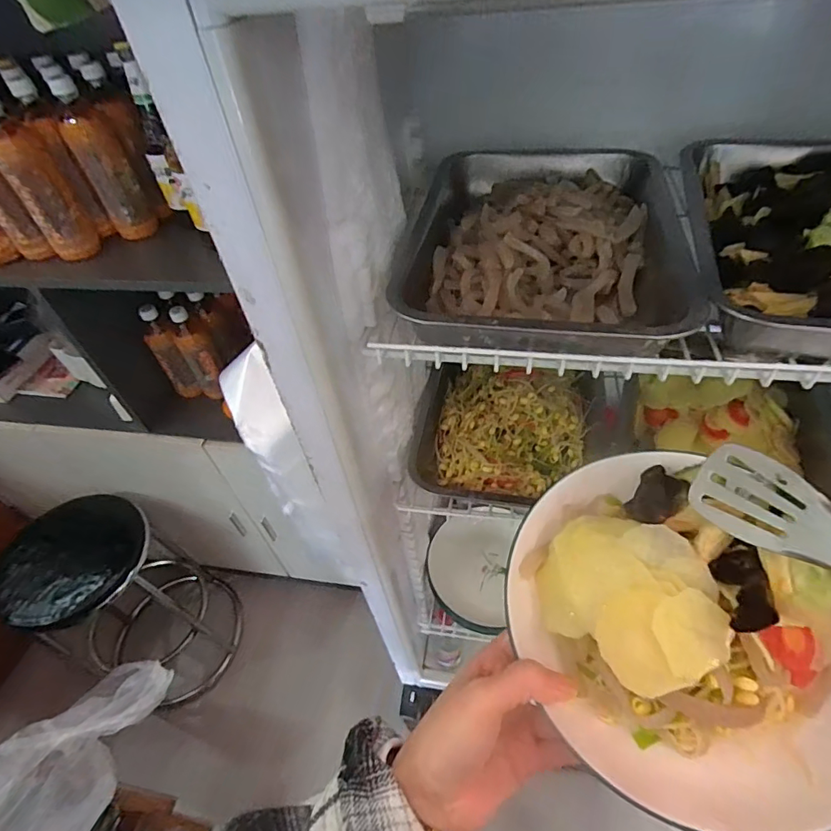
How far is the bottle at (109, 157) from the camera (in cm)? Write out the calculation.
Endpoints: (54, 75), (148, 237)
True size ≈ 28.6 cm
Size in pixels = sqrt((148 - 54)^2 + (237 - 75)^2) = 187 px
Focal length ≈ 480 px
Distance = focal length * true size / size in pixels = 480 * 28.6 / 187 = 73.4 cm
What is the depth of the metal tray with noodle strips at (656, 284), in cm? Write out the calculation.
Endpoints: (386, 296), (705, 296)
True size ≈ 28.7 cm
Size in pixels = 705 - 386 = 319 px
Distance = focal length * true size / size in pixels = 480 * 28.7 / 319 = 43.2 cm
